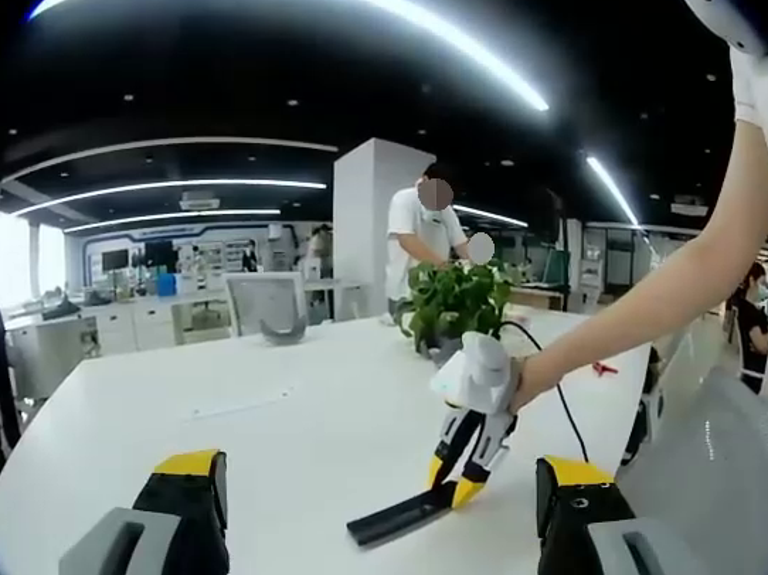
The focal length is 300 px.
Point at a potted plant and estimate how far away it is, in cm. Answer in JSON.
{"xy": [456, 298], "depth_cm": 81.0}
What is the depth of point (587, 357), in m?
0.26
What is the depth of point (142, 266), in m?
3.64
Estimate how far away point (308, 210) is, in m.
5.05
